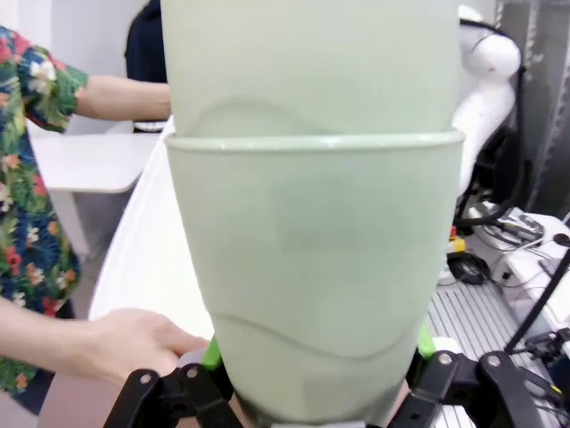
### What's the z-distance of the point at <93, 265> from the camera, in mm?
1867 millimetres

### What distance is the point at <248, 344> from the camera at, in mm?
84 millimetres

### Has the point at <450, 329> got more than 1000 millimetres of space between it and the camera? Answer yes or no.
no

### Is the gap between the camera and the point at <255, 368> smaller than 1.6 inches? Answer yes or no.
no

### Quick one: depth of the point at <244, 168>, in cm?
6.2 centimetres

